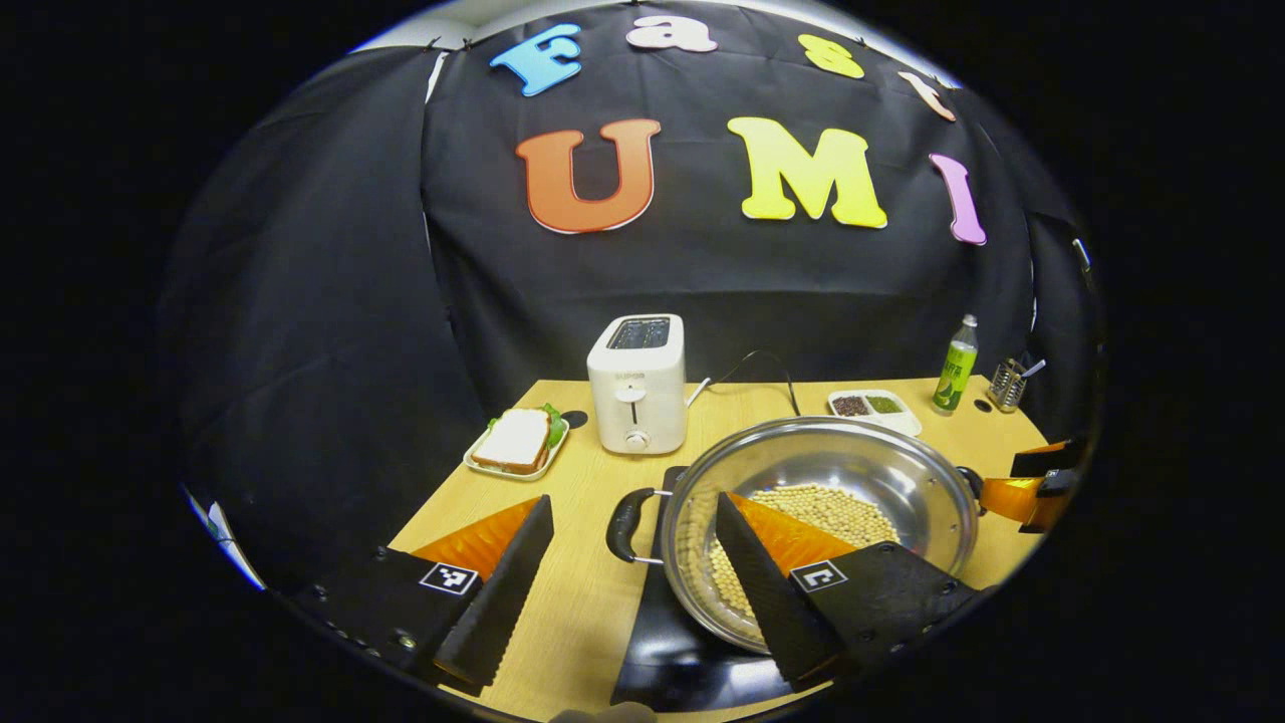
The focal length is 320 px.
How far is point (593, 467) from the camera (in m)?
0.416
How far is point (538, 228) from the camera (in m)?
0.593
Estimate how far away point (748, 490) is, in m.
0.279
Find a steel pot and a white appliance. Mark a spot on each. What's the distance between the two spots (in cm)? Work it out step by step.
Steel pot: pixel (845, 453), depth: about 27.5 cm
White appliance: pixel (635, 354), depth: about 40.3 cm
Difference across the image: about 25.1 cm
Depth difference = 40.3 - 27.5 = 12.8 cm
Straight-line distance = sqrt(difference across the image^2 + depth difference^2) = sqrt(25.1^2 + 12.8^2) = 28.2 cm
